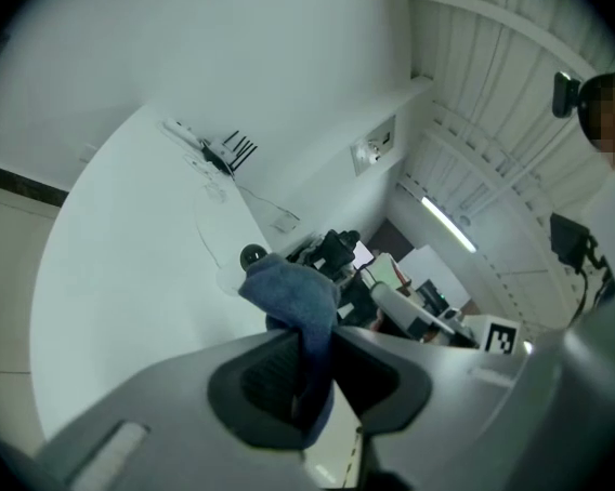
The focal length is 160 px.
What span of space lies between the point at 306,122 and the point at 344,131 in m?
0.378

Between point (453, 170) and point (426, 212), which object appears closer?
point (453, 170)

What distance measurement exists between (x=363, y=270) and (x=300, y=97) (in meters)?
1.402

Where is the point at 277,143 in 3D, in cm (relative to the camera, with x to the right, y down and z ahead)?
(-21.6, -74.3, 106.5)

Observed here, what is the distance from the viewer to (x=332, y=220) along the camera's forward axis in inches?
92.02

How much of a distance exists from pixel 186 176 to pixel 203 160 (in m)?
0.268

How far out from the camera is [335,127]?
3.903ft

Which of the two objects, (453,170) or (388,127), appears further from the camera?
(453,170)

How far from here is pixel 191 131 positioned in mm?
692

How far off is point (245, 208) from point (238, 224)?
19.3 centimetres

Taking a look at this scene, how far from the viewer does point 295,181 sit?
51.74 inches

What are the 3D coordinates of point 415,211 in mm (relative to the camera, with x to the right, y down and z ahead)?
(2347, -753, 3151)

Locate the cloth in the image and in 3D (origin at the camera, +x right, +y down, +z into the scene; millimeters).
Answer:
[293,295], at (-9, 34, 106)

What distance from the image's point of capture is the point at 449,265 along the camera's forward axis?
9.771ft

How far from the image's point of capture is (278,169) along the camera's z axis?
48.74 inches

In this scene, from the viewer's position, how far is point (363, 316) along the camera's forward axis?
4.445ft

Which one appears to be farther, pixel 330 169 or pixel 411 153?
pixel 411 153

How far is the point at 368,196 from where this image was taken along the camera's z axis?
8.451ft
